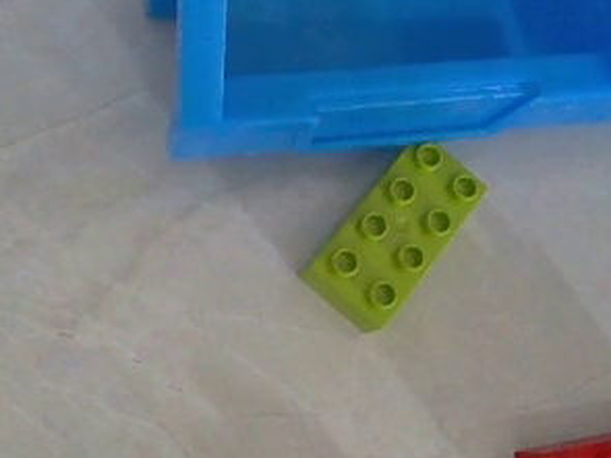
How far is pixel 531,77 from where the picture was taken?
25.5 centimetres.
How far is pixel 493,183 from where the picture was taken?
30.7 centimetres.
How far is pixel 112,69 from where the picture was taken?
28.0 centimetres.
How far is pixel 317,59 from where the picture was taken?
29.7 centimetres.
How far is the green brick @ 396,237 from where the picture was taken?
27.2 centimetres.
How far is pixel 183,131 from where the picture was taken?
22.7 centimetres.
